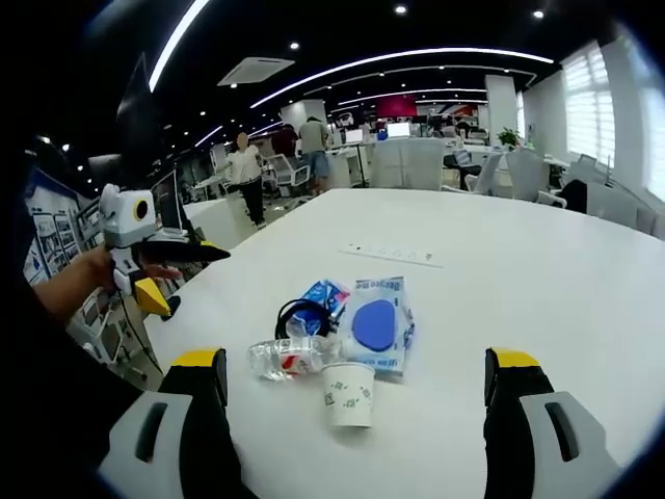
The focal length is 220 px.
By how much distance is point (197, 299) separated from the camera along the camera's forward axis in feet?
1.792

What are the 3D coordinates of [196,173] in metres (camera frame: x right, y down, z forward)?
(-4.634, -2.443, 5.173)

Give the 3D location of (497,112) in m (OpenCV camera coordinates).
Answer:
(3.670, -3.498, 3.692)

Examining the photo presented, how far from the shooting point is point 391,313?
0.409 meters

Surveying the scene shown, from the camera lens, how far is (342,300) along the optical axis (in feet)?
1.500

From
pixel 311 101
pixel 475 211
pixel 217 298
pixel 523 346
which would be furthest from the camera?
pixel 311 101

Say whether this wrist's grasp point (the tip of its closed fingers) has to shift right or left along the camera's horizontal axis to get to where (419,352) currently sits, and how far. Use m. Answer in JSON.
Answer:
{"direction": "right", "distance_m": 0.108}

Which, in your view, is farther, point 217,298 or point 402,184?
point 402,184

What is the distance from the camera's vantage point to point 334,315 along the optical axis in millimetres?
422

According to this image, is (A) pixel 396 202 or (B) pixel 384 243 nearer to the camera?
(B) pixel 384 243

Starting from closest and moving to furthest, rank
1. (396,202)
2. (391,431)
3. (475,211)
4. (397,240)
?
(391,431), (397,240), (475,211), (396,202)

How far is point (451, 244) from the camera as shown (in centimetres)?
59.7

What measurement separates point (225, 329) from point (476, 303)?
56.3 centimetres

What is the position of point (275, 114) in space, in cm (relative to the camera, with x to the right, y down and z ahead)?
(-221.2, -416.8, 539.5)

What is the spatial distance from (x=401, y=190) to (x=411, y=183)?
0.171 m

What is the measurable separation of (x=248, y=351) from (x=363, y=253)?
1.351 feet

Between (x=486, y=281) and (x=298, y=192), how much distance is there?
4.112m

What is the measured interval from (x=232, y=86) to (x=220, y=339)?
5.395 meters

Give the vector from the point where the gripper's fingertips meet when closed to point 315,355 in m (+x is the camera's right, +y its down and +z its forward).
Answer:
(-0.065, 0.105, 0.191)

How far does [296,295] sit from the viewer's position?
51.5 cm

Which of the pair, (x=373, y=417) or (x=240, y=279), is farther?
(x=240, y=279)

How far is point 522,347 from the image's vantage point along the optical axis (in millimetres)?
278

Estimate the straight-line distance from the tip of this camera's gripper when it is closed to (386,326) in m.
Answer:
0.274

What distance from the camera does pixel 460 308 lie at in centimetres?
39.8

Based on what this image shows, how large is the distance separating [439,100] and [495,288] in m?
6.935

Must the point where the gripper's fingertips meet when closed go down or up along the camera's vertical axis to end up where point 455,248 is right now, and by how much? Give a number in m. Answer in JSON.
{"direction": "up", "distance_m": 0.068}

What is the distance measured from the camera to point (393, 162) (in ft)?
4.093
